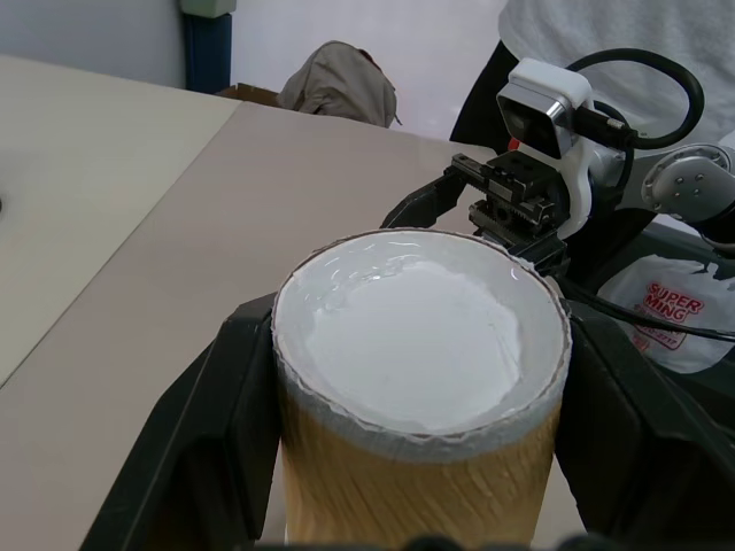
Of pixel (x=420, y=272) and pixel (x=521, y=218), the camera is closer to pixel (x=420, y=272).
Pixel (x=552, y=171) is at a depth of 10.3 inches.
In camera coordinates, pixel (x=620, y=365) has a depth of 2.6 inches.
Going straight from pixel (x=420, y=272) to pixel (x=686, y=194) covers 12.4 inches.
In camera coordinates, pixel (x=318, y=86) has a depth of 44.7 inches.
